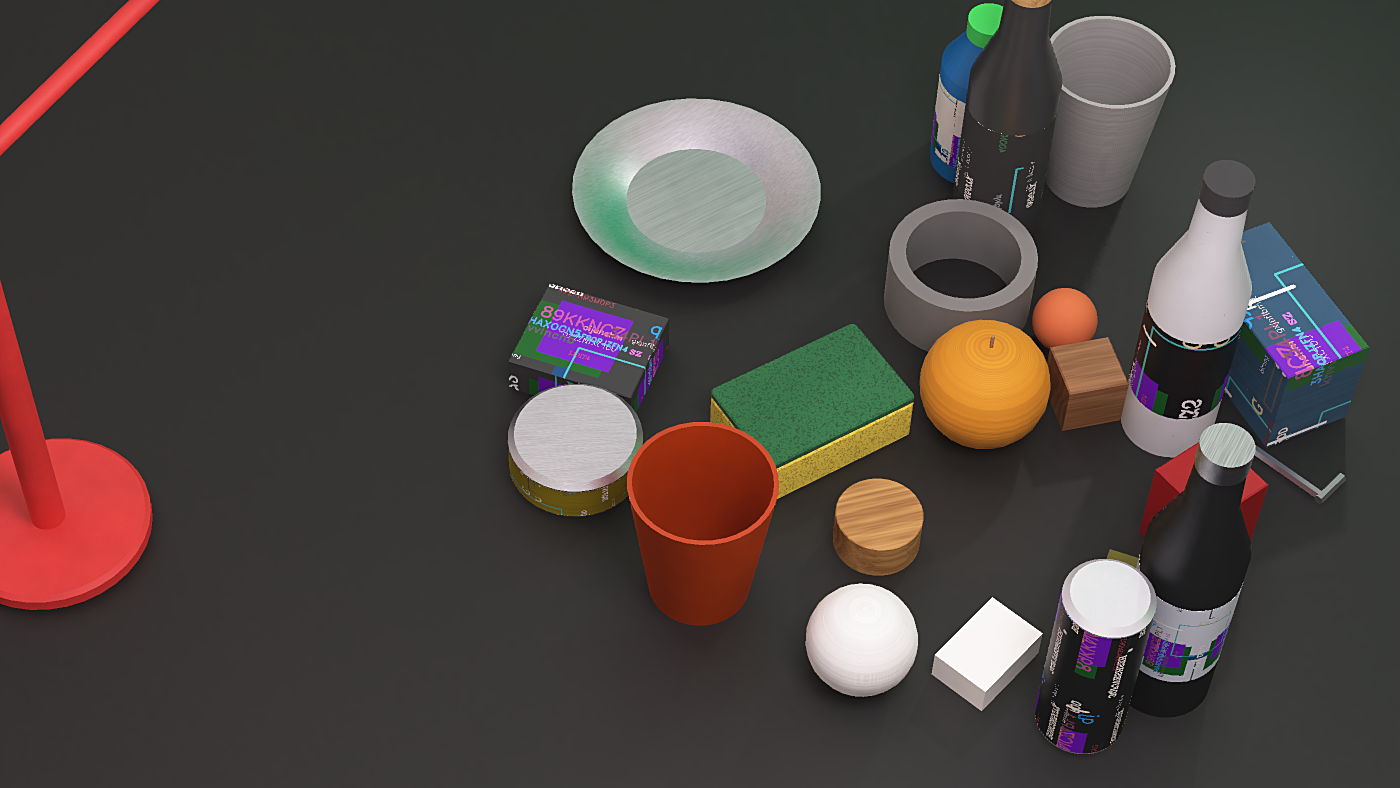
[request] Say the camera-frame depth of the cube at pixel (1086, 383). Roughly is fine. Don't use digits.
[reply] one hundred seventy-one centimetres
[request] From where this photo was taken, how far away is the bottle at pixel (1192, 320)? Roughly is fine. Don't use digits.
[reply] one hundred sixty-two centimetres
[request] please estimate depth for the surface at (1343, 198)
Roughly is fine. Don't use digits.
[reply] one hundred eighty-seven centimetres
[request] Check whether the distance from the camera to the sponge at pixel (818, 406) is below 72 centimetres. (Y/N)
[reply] N
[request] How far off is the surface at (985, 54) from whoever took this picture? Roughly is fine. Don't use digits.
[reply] one hundred seventy-two centimetres
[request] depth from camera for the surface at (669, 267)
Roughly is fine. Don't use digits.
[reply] one hundred eighty centimetres
